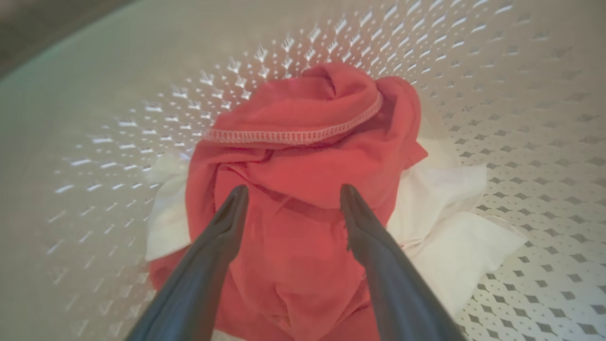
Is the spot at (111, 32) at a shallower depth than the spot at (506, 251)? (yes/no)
yes
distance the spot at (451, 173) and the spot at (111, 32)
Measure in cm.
26.1
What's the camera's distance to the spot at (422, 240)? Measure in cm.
19.5
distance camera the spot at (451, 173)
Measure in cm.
19.6
